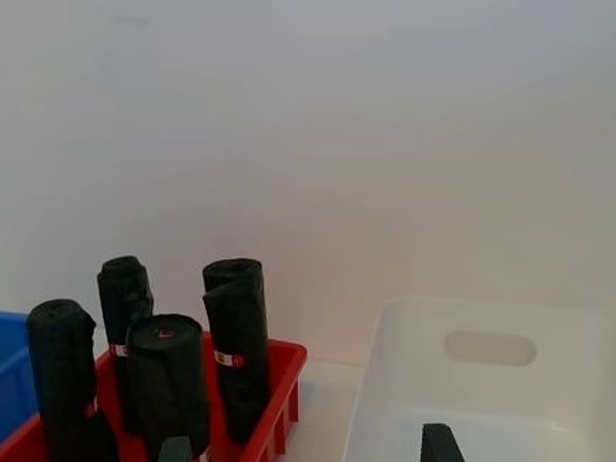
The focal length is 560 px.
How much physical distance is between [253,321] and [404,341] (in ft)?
0.492

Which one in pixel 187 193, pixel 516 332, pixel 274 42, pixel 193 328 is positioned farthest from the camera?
pixel 187 193

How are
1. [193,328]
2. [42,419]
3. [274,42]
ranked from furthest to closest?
[274,42], [42,419], [193,328]

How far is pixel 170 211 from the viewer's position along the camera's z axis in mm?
610

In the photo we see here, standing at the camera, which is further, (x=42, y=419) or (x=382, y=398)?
(x=382, y=398)

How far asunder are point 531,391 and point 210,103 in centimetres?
40.5

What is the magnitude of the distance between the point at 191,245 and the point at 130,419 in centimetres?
20.2

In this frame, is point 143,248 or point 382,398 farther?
point 143,248

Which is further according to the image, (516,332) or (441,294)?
(441,294)

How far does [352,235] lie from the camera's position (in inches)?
22.32

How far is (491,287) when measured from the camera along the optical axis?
54.7 cm

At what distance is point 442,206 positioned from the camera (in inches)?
21.12

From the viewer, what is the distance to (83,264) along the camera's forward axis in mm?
660

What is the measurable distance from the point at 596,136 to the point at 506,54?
10.3cm

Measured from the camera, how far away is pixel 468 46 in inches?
19.39

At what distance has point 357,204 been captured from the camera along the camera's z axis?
1.827 ft

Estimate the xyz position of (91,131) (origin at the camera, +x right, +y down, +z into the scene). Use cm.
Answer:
(-23.2, -10.6, 60.6)

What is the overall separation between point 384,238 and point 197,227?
20.1cm

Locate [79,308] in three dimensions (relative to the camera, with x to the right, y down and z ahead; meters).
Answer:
(-0.153, 0.052, 0.369)

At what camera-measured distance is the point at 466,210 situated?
53.2 centimetres

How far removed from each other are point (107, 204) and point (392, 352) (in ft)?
1.164

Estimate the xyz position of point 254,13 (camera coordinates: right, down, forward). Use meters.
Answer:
(-0.050, -0.199, 0.530)

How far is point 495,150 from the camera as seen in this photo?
51.1 centimetres
